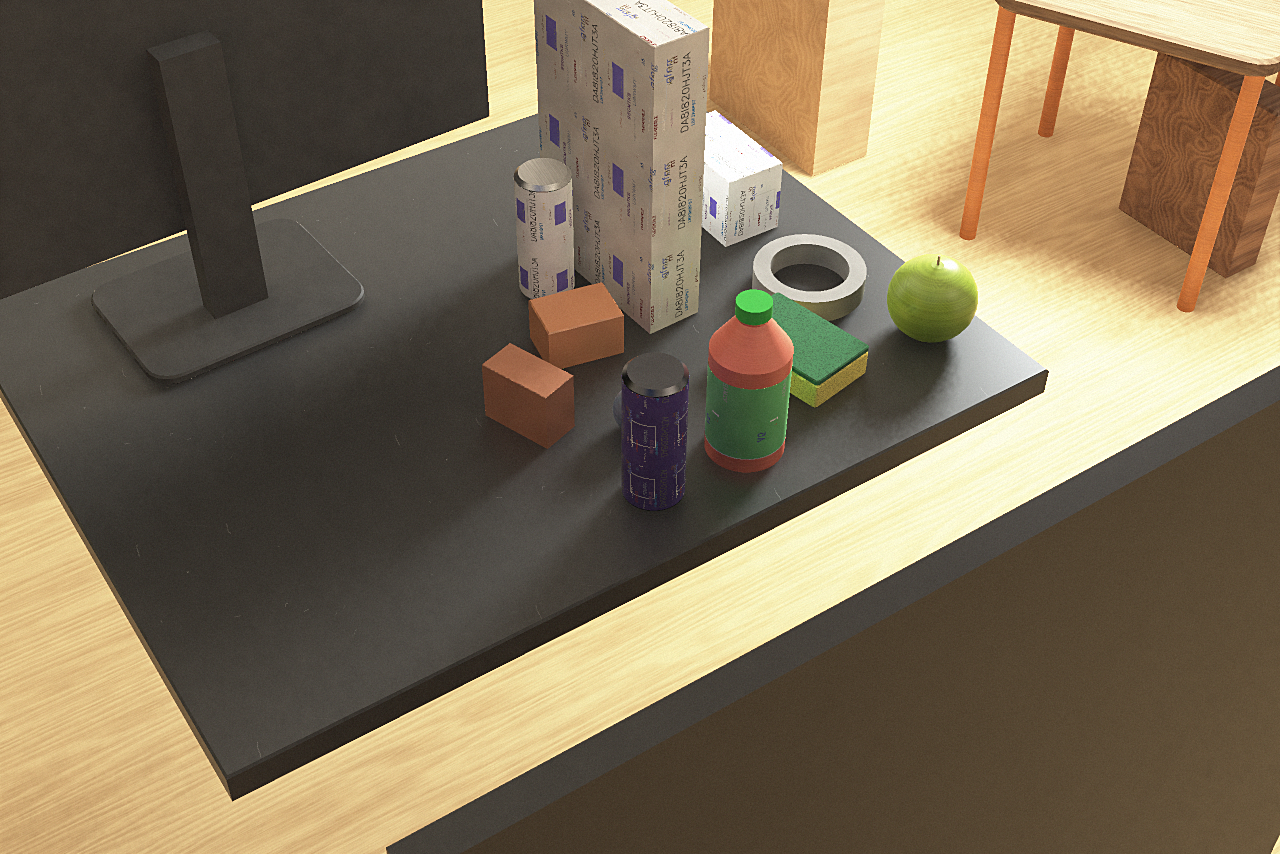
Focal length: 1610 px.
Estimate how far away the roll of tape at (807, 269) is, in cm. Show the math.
Physical size ≈ 11.3 cm
Endpoints: (759, 250), (863, 293)
Size in the image = sqrt((863 - 759)^2 + (293 - 250)^2) = 113 px
Distance from the camera = focal length * physical size / size in the image = 1610 * 11.3 / 113 = 161.0 cm
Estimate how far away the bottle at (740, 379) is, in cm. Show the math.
Physical size ≈ 6.7 cm
Endpoints: (707, 377), (789, 384)
Size in the image = sqrt((789 - 707)^2 + (384 - 377)^2) = 82 px
Distance from the camera = focal length * physical size / size in the image = 1610 * 6.7 / 82 = 131.5 cm
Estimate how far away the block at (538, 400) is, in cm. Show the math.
Physical size ≈ 9.0 cm
Endpoints: (482, 370), (574, 419)
Size in the image = sqrt((574 - 482)^2 + (419 - 370)^2) = 104 px
Distance from the camera = focal length * physical size / size in the image = 1610 * 9.0 / 104 = 139.3 cm
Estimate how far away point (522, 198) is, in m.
1.459
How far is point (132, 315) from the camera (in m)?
1.501
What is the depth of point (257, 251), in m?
1.484
